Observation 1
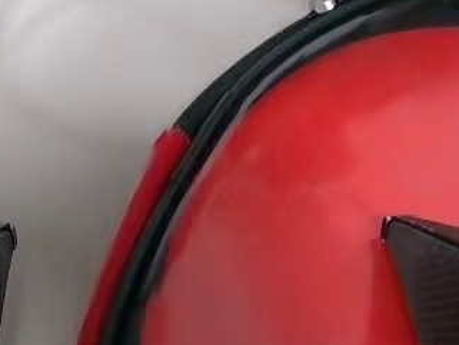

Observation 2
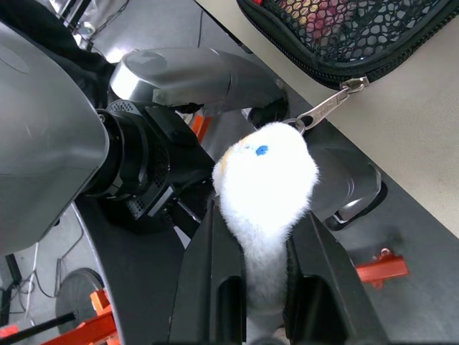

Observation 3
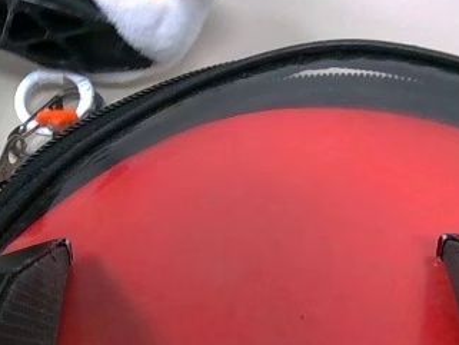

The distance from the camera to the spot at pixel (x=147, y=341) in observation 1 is 8 cm.
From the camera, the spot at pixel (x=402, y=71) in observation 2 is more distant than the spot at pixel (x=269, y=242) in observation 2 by 8 cm.
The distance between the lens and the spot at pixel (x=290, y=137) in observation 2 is 7 cm.
